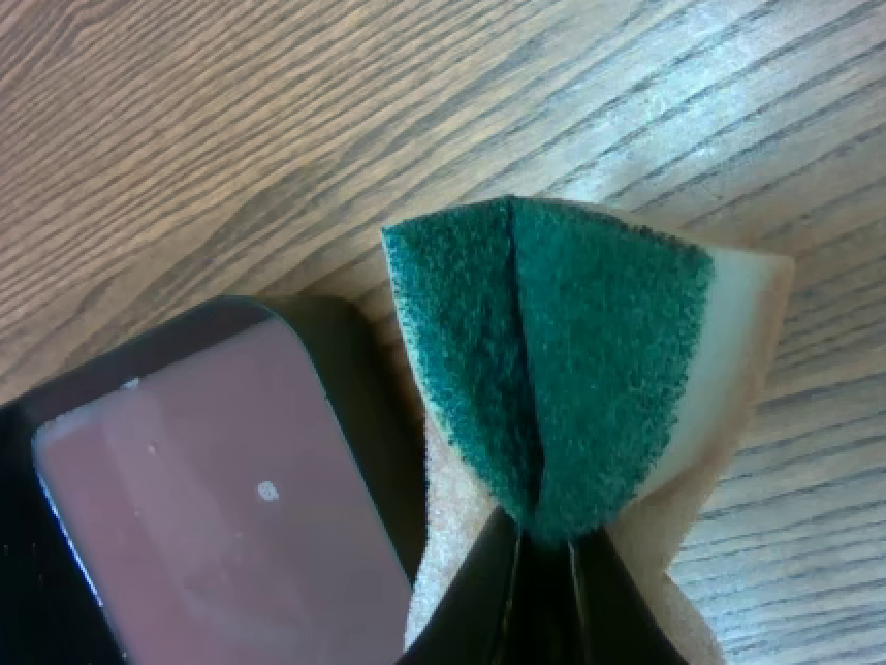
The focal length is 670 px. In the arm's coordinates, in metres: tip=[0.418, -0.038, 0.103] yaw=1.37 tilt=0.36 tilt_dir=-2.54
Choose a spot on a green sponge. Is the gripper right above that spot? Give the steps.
Green sponge: pixel (550, 296)
Spot straight below the gripper: (539, 542)
Gap right in the image: about 0.002 m
Gap up in the image: about 0.036 m
Image right, in the arm's axes = (cos(yaw), sin(yaw)) = (cos(1.37), sin(1.37)) = (0.199, 0.980)
Image up, in the arm's axes = (-sin(yaw), cos(yaw)) = (-0.980, 0.199)
Move = gap right * image right + gap up * image up = 0.002 * (0.199, 0.980) + 0.036 * (-0.980, 0.199) = (-0.035, 0.009) m
Goal = tip + move = (0.418, -0.038) + (-0.035, 0.009) = (0.383, -0.029) m
Length of the move = sqrt((-0.035)^2 + 0.009^2) = 0.036 m
Lined up (within 0.02 m)? 0.036 >= 0.02, so no
